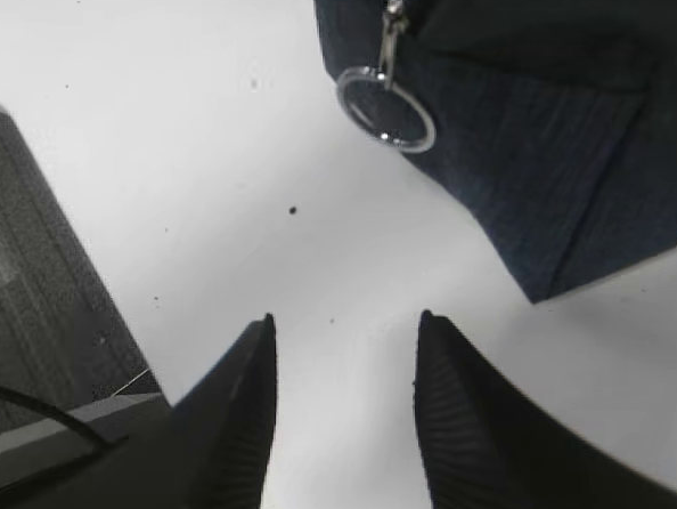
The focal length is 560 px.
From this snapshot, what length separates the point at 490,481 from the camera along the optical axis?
7.0cm

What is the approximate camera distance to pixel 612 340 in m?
0.18

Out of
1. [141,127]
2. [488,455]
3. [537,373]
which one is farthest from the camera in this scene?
[141,127]

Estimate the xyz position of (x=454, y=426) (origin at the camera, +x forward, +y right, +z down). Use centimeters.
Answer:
(9.0, 1.8, 2.7)

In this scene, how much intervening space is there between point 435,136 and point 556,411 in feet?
0.34

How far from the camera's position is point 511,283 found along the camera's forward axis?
19.6 centimetres

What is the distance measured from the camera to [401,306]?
203mm

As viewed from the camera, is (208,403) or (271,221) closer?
(208,403)

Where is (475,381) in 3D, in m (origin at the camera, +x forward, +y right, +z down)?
(0.090, 0.022, 0.020)

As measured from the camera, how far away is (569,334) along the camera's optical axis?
187 mm

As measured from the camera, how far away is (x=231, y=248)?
22.5 cm

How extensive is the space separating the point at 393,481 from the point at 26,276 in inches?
43.28

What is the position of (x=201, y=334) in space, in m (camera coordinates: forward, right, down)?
(0.216, -0.052, 0.031)

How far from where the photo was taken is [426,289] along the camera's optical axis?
20.2 centimetres

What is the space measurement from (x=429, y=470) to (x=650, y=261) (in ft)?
0.41

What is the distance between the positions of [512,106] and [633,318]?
0.11m

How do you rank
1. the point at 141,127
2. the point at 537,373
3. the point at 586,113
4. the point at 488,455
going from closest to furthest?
the point at 488,455 < the point at 586,113 < the point at 537,373 < the point at 141,127

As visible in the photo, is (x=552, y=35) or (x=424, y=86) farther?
(x=424, y=86)

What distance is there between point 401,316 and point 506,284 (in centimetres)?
3.9

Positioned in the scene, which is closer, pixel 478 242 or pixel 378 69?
pixel 378 69

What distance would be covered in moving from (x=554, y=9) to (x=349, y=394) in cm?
14.6

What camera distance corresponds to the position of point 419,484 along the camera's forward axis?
18.4cm

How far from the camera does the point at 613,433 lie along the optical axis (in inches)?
6.91
